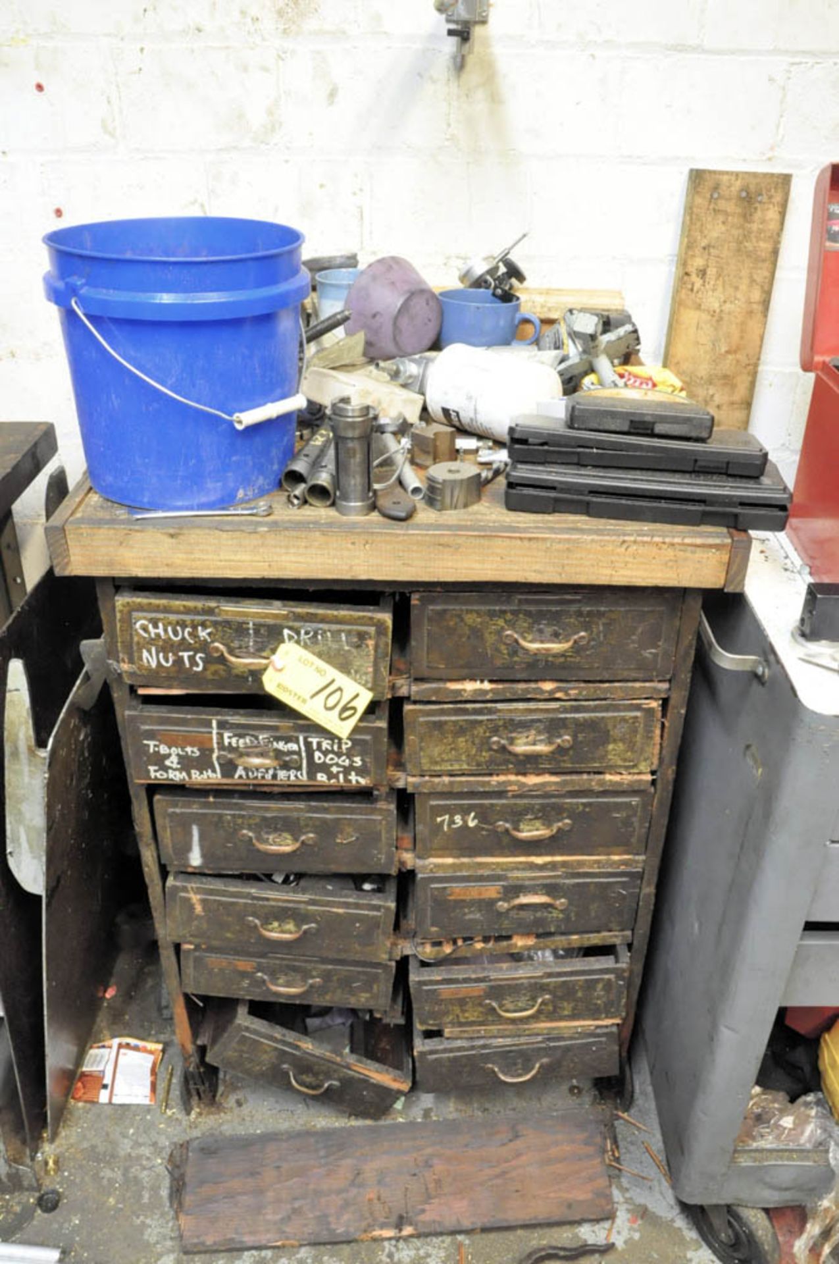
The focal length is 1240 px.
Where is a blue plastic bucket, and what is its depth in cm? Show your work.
Position in the image: (183, 349)
Edges: (166, 220), (196, 508)
Apparent size = sqrt((196 - 166)^2 + (508 - 220)^2) = 290 px
Actual size ≈ 33.9 cm
Distance from the camera = focal length * actual size / apparent size = 1240 * 33.9 / 290 = 145.0 cm
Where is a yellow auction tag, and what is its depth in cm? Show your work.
Position in the image: (316, 689)
Edges: (270, 660), (360, 717)
Apparent size = sqrt((360 - 270)^2 + (717 - 660)^2) = 107 px
Actual size ≈ 13.4 cm
Distance from the camera = focal length * actual size / apparent size = 1240 * 13.4 / 107 = 155.3 cm
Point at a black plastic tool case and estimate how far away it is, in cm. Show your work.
Position in the image: (651, 497)
Edges: (507, 487), (788, 505)
Apparent size = sqrt((788 - 507)^2 + (505 - 487)^2) = 282 px
Actual size ≈ 34.6 cm
Distance from the camera = focal length * actual size / apparent size = 1240 * 34.6 / 282 = 152.1 cm
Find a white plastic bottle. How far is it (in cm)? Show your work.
Position in the image: (485, 388)
Edges: (414, 388), (561, 388)
Apparent size = 561 - 414 = 147 px
Actual size ≈ 20.4 cm
Distance from the camera = focal length * actual size / apparent size = 1240 * 20.4 / 147 = 172.1 cm
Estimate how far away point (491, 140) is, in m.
2.089
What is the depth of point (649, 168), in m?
2.117
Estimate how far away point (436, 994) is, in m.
1.856
